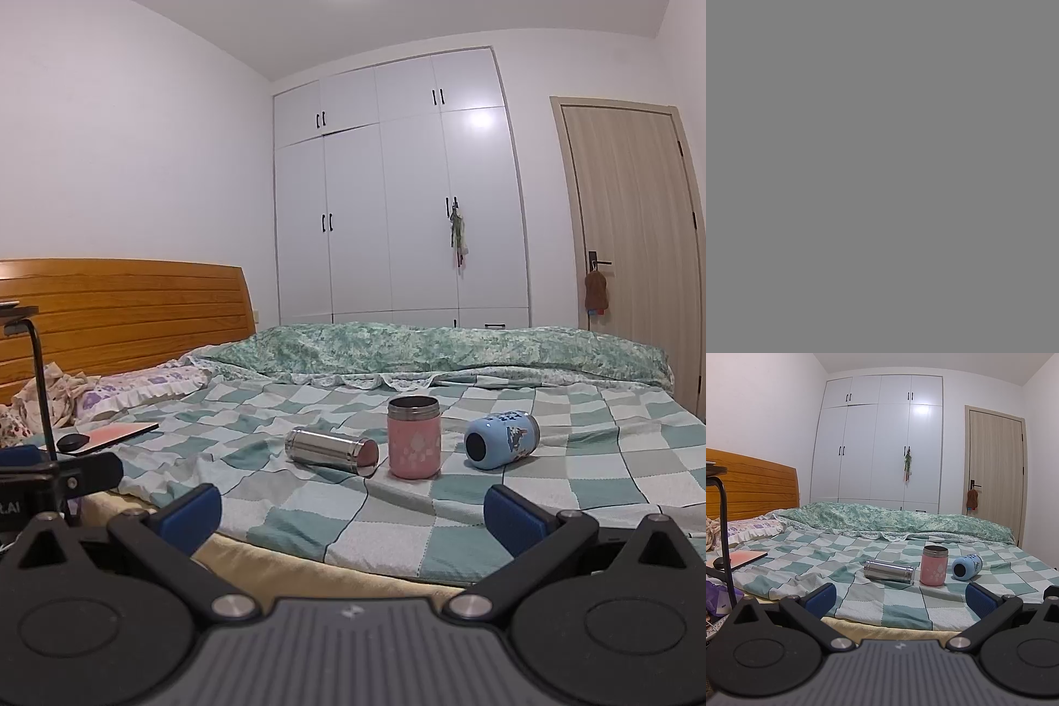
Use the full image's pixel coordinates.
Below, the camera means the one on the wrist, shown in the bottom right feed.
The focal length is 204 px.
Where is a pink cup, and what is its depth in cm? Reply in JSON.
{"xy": [933, 565], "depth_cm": 57.6}
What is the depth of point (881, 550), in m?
0.938
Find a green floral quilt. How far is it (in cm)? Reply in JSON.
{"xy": [897, 518], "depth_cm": 138.9}
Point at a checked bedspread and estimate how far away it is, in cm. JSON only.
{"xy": [902, 605], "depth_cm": 44.5}
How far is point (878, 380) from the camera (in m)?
2.207
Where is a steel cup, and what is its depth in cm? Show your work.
Pixel: (889, 571)
Opposite edges: (863, 568), (914, 576)
Span in pixels = sqrt((914 - 863)^2 + (576 - 568)^2) = 52 px
Physical span ≈ 15.4 cm
Depth = focal length * physical span / span in pixels = 204 * 15.4 / 52 = 60.4 cm
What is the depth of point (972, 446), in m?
2.279
